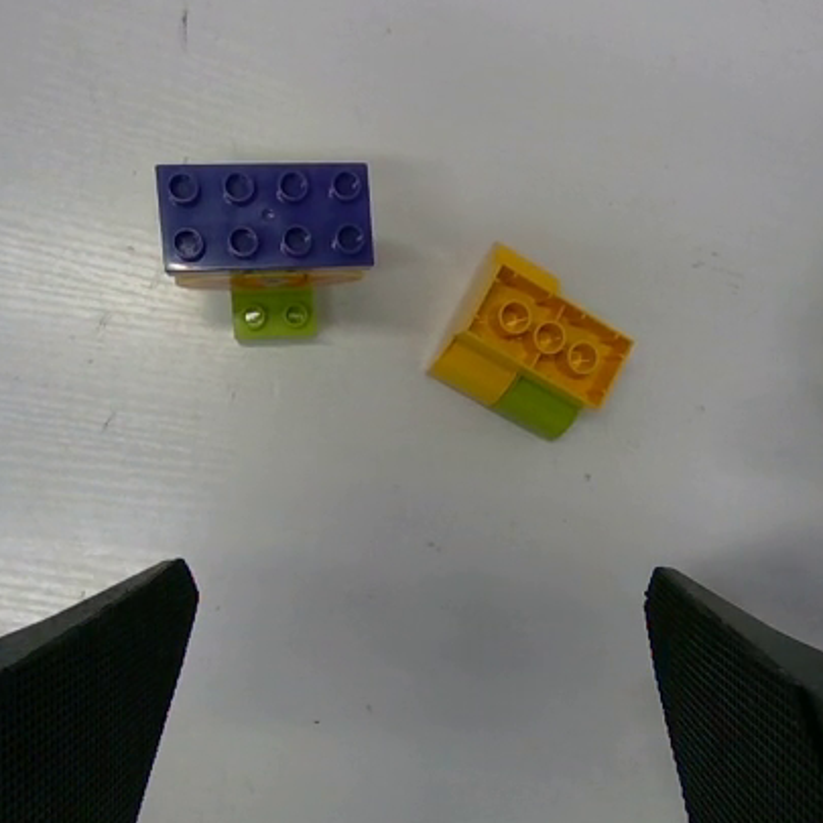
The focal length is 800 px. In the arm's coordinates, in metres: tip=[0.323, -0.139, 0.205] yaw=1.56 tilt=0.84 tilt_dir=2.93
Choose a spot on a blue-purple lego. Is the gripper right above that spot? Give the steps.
Blue-purple lego: at (240, 214)
Spot straight below the gripper: (337, 496)
Offset right in the image ≈ -0.036 m
Offset up in the image ≈ 0.093 m
Image right, in the arm's axes = (cos(yaw), sin(yaw)) = (cos(1.56), sin(1.56)) = (0.011, 1.000)
Image up, in the arm's axes = (-sin(yaw), cos(yaw)) = (-1.000, 0.011)
Move = offset right × image right + offset up × image up = -0.036 × (0.011, 1.000) + 0.093 × (-1.000, 0.011) = (-0.093, -0.035) m
New position = tip + move = (0.323, -0.139) + (-0.093, -0.035) = (0.230, -0.174) m
Length of the move = √((-0.093)² + (-0.035)²) = 0.099 m
Lined up (within 0.02 m)? 0.099 ≥ 0.02, so no
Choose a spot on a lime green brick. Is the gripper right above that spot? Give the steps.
Lime green brick: at (529, 405)
Spot straight below the gripper: (337, 496)
Offset right in the image ≈ 0.079 m
Offset up in the image ≈ 0.040 m
Image right, in the arm's axes = (cos(yaw), sin(yaw)) = (cos(1.56), sin(1.56)) = (0.011, 1.000)
Image up, in the arm's axes = (-sin(yaw), cos(yaw)) = (-1.000, 0.011)
Move = offset right × image right + offset up × image up = 0.079 × (0.011, 1.000) + 0.040 × (-1.000, 0.011) = (-0.039, 0.079) m
New position = tip + move = (0.323, -0.139) + (-0.039, 0.079) = (0.284, -0.060) m
Length of the move = √((-0.039)² + 0.079²) = 0.088 m
Lined up (within 0.02 m)? 0.088 ≥ 0.02, so no
